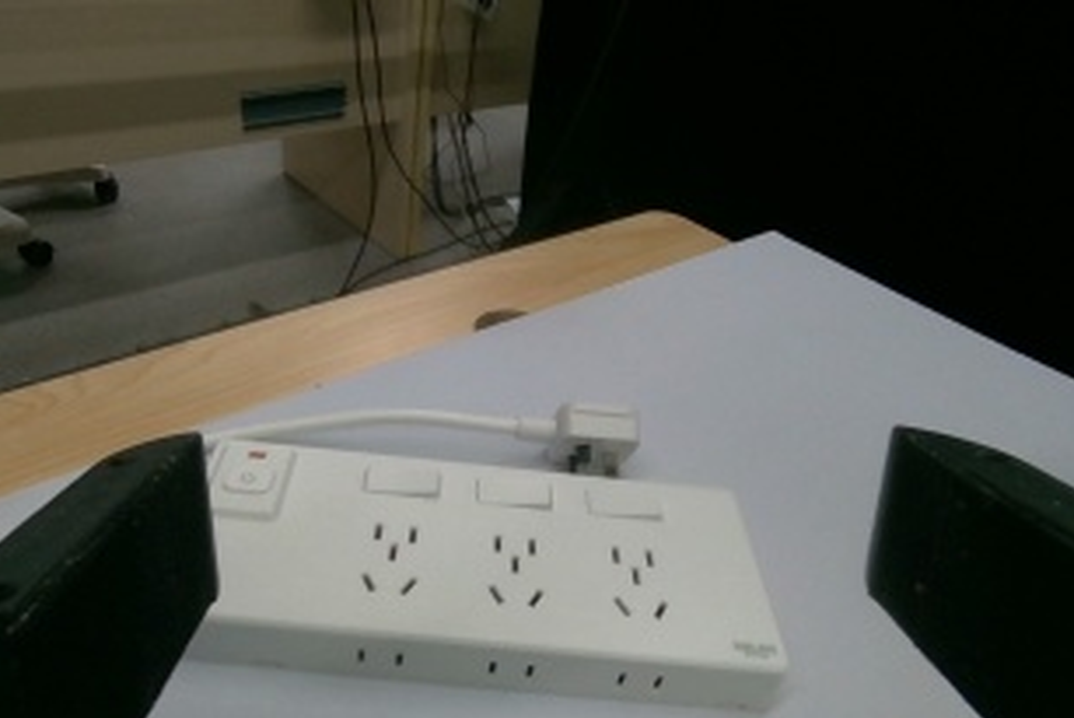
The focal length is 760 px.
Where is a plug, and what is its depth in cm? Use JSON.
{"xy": [596, 443], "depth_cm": 32.8}
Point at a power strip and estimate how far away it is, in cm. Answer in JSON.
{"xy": [418, 569], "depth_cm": 26.7}
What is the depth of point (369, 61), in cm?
145.8
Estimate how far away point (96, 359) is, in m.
1.423
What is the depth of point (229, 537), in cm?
26.9
